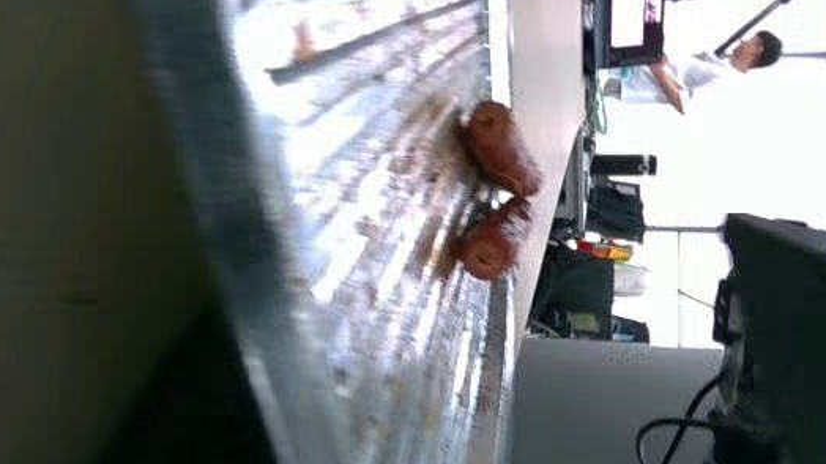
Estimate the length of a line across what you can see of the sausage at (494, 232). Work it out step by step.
Real span ≈ 1.5 cm
Opposite edges: (482, 220), (516, 255)
Span in pixels = sqrt((516 - 482)^2 + (255 - 220)^2) = 49 px
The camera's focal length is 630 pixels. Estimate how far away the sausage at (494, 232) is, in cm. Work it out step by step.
Distance = focal length * real span / span in pixels = 630 * 1.5 / 49 = 19.3 cm
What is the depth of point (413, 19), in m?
0.14
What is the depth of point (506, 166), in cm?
20.2
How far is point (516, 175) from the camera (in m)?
0.21
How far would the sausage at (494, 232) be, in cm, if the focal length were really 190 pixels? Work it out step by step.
Distance = focal length * real span / span in pixels = 190 * 1.5 / 49 = 5.8 cm
